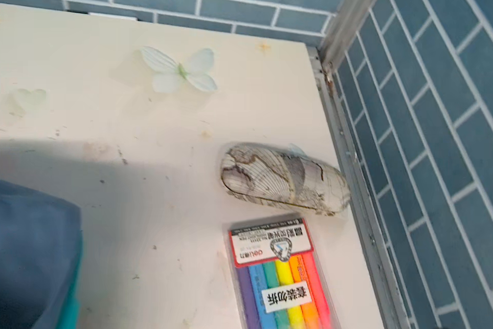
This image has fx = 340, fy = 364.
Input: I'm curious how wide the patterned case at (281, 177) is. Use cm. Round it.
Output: around 7cm
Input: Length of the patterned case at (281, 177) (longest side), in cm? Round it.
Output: around 16cm
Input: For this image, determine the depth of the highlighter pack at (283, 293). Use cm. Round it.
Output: around 36cm
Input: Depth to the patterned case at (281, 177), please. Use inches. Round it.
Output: around 16in
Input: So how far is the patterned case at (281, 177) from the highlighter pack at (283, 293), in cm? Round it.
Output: around 12cm
